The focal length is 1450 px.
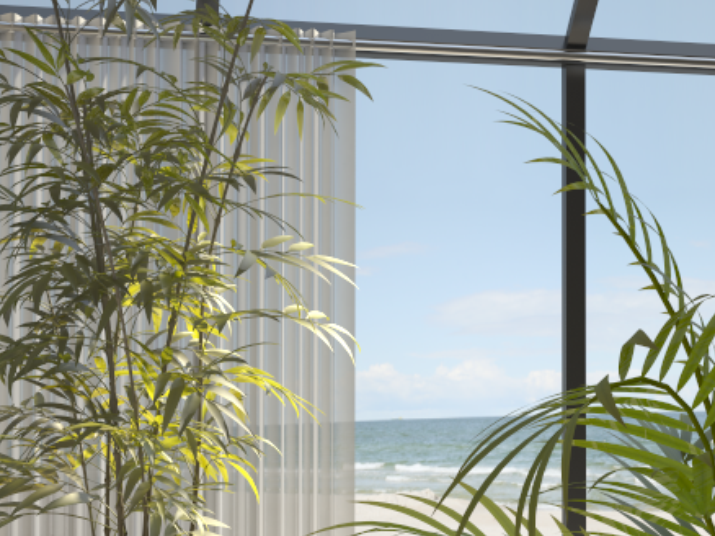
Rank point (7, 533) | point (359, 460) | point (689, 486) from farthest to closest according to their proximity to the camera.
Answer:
1. point (359, 460)
2. point (7, 533)
3. point (689, 486)

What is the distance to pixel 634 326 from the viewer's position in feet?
51.2

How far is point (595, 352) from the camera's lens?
15.6 m

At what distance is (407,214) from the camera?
1564cm

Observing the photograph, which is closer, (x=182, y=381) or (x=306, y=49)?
(x=182, y=381)

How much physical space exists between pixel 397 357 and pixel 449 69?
317 centimetres

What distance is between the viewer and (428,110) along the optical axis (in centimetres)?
1571

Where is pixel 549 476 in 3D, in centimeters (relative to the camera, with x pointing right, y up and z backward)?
(209, -227, -1558)

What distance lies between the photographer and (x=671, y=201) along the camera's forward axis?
1564 centimetres

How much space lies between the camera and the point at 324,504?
5.00 m

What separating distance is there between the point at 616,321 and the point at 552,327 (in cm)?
70

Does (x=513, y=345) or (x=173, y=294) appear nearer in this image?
(x=173, y=294)

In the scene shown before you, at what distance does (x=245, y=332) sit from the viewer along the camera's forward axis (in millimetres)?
5001

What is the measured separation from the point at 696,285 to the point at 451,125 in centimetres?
320

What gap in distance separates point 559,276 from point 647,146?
1.74 m

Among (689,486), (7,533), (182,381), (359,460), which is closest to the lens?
(689,486)

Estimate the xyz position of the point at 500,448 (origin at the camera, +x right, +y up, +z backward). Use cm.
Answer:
(155, -196, -1558)

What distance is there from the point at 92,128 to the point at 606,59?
10.5ft

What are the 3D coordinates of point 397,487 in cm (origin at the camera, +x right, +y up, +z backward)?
(43, -236, -1550)

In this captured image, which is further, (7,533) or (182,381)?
(7,533)

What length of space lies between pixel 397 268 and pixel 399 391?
4.32 feet

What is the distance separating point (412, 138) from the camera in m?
15.7

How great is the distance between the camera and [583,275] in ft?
17.3
